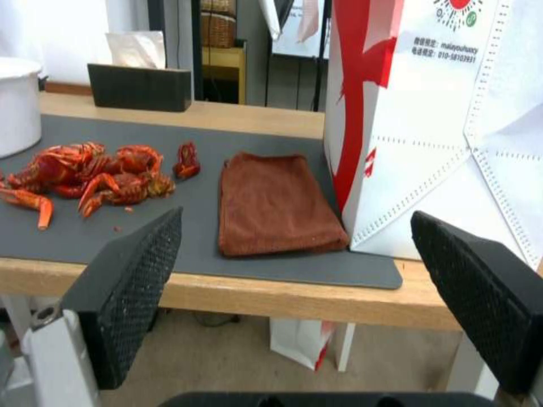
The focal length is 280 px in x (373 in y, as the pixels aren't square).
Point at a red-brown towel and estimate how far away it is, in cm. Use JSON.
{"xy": [274, 208], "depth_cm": 33.9}
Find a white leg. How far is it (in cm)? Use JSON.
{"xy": [345, 332], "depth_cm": 108.8}
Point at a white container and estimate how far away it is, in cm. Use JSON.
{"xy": [20, 102], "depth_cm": 43.4}
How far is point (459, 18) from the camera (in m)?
0.232
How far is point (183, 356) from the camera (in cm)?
110.6
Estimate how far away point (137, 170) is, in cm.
39.7
